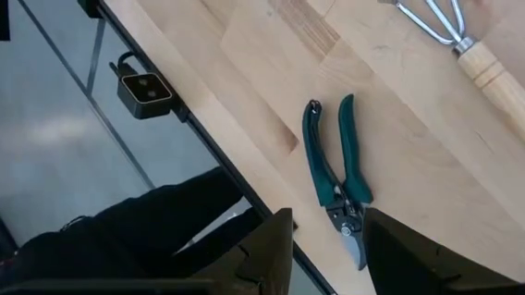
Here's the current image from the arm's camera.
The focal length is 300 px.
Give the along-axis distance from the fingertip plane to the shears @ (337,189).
Estimated 143 millimetres.
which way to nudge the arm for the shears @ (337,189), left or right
I'd say right.
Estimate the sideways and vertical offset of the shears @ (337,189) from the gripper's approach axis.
Move the gripper 24 millimetres right and 53 millimetres down.
